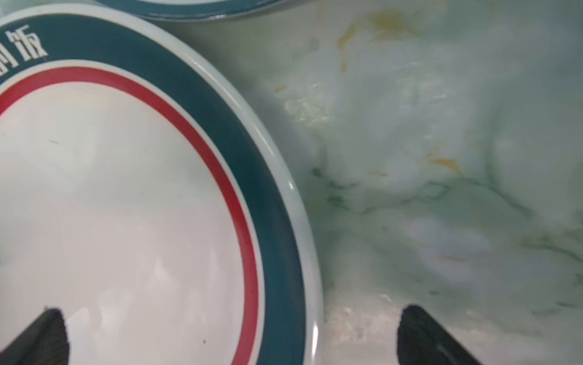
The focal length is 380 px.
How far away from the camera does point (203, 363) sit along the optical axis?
0.150m

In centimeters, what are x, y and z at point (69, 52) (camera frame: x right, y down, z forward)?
(-7.9, -4.3, 12.0)

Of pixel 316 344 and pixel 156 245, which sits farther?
pixel 156 245

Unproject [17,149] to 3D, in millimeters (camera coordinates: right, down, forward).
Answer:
(-116, -12, 144)

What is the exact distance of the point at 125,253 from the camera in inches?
5.87

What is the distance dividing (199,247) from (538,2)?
0.411 feet

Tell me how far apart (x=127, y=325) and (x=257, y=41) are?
0.119m

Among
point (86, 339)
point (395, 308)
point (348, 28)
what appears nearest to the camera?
point (348, 28)

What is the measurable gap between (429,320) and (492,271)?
0.043 meters

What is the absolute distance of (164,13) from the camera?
105 millimetres

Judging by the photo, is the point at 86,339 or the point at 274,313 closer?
the point at 274,313

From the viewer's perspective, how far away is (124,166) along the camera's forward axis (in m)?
0.140

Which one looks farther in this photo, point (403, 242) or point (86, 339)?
point (86, 339)

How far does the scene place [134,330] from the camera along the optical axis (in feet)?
0.515

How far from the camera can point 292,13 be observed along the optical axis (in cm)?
11.6

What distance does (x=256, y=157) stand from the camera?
0.112m

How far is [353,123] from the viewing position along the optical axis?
4.82 inches

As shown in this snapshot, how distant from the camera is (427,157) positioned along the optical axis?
0.122m

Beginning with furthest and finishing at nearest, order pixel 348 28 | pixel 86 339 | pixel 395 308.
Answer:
pixel 86 339 > pixel 395 308 > pixel 348 28

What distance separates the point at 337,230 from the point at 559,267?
0.194 feet

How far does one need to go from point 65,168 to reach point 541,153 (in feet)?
0.533

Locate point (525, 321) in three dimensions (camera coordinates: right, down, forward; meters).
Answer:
(0.065, 0.035, 0.129)

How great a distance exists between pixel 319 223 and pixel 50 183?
4.38 inches
